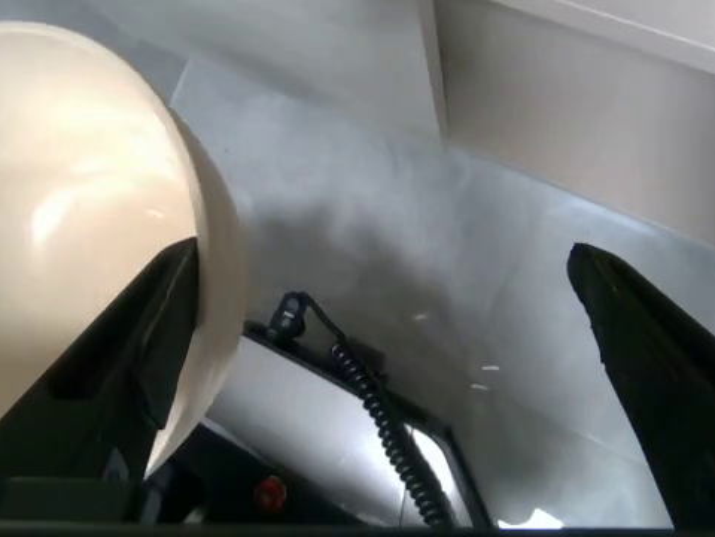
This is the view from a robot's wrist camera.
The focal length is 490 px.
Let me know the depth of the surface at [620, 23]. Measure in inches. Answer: Close to 9.2in.
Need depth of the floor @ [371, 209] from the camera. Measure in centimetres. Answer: The floor @ [371, 209] sits about 66.3cm away.
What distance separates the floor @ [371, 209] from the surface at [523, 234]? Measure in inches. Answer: 7.8in
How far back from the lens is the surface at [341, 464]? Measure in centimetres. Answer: Its depth is about 42.9cm.
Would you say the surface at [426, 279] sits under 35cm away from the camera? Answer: Nope
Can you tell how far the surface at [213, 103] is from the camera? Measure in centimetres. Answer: Maybe 71.7cm.
